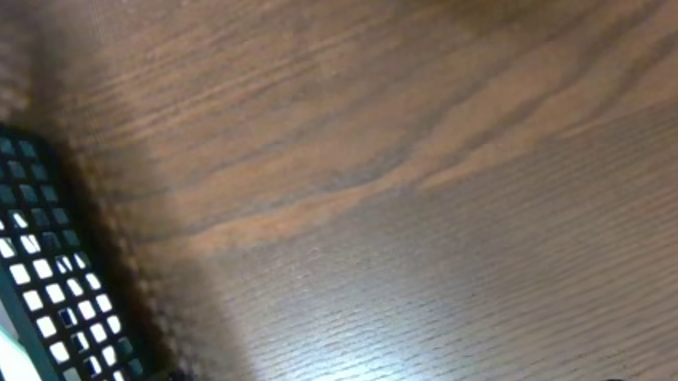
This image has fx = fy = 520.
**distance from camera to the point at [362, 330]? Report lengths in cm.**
~27.5 centimeters.

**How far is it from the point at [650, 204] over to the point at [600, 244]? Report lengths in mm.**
~32 millimeters.

